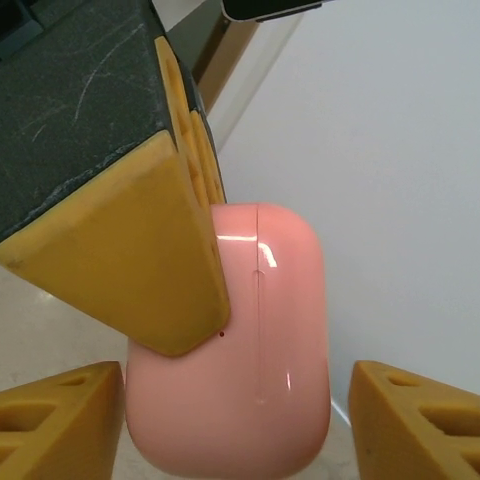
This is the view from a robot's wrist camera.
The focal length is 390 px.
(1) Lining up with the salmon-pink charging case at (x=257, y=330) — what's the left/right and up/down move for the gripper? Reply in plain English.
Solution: The move is 3 mm to the right and 20 mm up.
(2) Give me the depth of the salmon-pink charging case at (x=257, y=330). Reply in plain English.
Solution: Maybe 82 mm.
